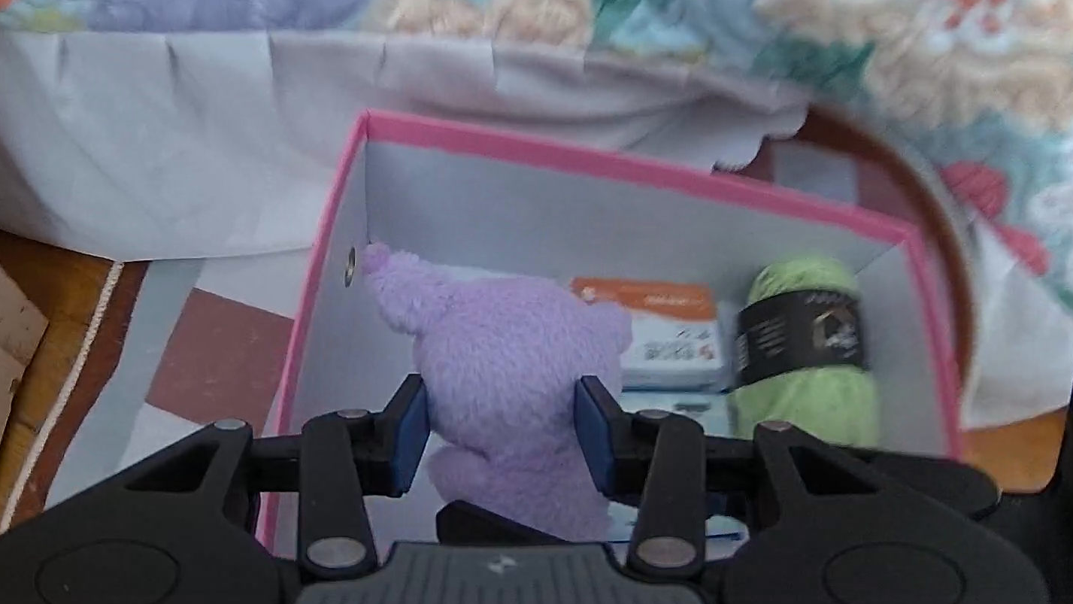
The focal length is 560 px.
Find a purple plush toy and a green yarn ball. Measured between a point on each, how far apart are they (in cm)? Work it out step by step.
Purple plush toy: at (502, 350), depth ≈ 14.5 cm
Green yarn ball: at (832, 404), depth ≈ 22.4 cm
Difference in the image plane ≈ 16.1 cm
Depth difference = 22.4 − 14.5 = 7.9 cm
Distance = √(difference in the image plane² + depth difference²) = √(16.1² + 7.9²) = 17.9 cm
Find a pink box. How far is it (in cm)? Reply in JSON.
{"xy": [453, 193], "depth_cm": 24.6}
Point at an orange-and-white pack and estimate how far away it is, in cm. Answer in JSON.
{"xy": [674, 350], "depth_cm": 26.5}
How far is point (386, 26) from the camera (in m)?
0.228
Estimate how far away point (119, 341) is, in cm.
24.5
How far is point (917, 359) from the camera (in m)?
0.224
